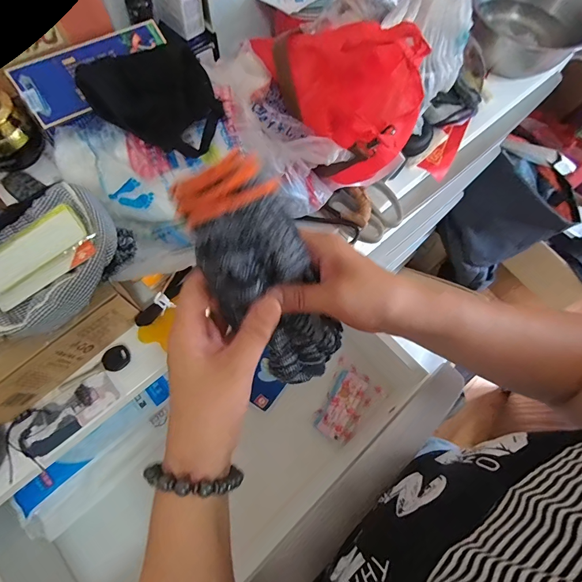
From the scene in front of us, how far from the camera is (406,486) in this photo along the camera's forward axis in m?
0.325

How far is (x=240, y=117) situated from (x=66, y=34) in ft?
0.655

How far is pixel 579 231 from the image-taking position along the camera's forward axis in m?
1.254

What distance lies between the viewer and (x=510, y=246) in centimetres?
103.1

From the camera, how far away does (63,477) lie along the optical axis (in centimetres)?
41.1

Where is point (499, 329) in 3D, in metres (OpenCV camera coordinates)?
(0.180, 0.033, 0.293)

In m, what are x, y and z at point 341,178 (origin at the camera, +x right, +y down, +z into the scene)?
(0.063, -0.138, 0.419)

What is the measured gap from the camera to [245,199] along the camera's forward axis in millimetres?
195

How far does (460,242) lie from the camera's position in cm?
108.9

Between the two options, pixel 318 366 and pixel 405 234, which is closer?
pixel 318 366

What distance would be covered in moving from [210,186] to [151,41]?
27.8cm

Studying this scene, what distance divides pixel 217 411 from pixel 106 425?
304 millimetres

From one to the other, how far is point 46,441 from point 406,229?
930 millimetres

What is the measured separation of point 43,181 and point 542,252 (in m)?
1.391

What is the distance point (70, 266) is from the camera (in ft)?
0.901

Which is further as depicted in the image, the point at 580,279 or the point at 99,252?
the point at 580,279

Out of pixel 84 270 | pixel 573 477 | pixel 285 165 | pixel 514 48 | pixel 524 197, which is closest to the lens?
pixel 573 477

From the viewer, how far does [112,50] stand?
344 millimetres

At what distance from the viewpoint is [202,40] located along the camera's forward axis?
44.7 centimetres

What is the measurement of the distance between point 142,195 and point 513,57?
609 mm

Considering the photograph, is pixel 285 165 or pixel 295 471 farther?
pixel 295 471

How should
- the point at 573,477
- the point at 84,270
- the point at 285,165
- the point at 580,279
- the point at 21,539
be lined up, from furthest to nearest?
the point at 580,279, the point at 21,539, the point at 285,165, the point at 84,270, the point at 573,477

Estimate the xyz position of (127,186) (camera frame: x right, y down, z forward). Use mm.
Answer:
(-160, -102, 335)
